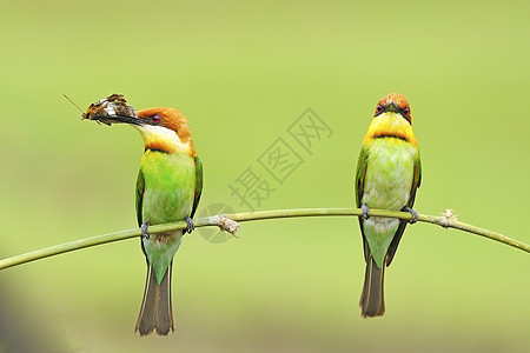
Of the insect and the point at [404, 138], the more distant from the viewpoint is the point at [404, 138].
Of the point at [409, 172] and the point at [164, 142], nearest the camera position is the point at [164, 142].
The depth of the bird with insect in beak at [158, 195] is 89.8 centimetres.
